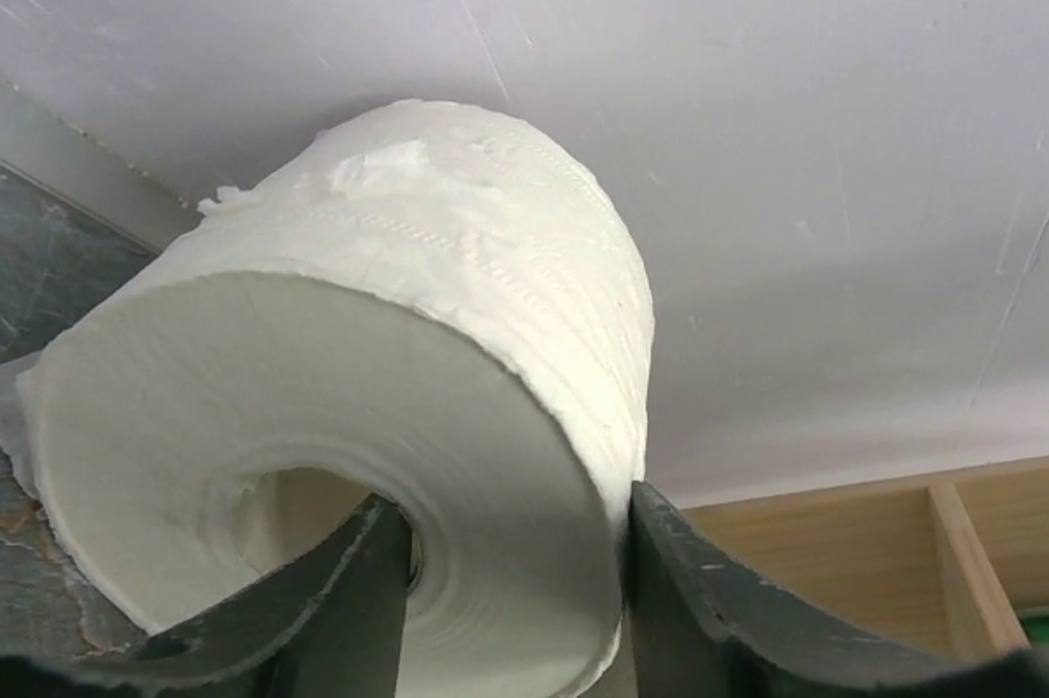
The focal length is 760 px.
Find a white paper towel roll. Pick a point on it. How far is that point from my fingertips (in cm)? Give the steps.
Where the fingertips would meet: pixel (517, 498), depth ~ 14.9 cm
White paper towel roll: pixel (383, 335), depth ~ 10.5 cm
Ahead = object depth - fingertip depth = 10.5 - 14.9 = -4.4 cm
Right of the fingertips ~ -1.8 cm
Down from the fingertips ~ -2.8 cm
Total distance = sqrt(ahead**2 + right**2 + down**2) = sqrt((-4.4)**2 + (-1.8)**2 + (-2.8)**2) = 5.5 cm
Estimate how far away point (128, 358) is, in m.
0.111
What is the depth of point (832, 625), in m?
0.081
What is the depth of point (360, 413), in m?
0.113
